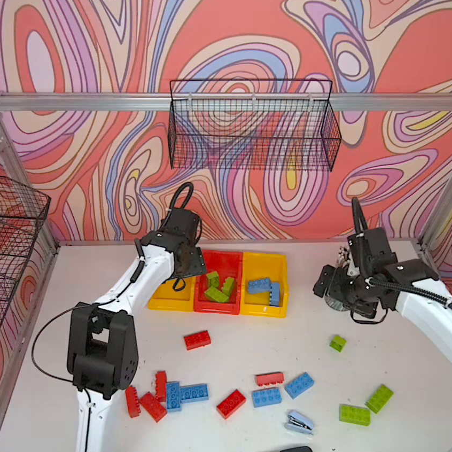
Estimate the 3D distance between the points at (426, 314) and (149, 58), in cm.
78.8
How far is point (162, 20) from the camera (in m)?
0.833
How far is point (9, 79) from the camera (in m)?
0.903
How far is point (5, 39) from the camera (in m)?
0.844
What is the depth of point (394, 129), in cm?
101.9
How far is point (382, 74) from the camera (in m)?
0.915
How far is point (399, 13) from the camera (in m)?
0.825
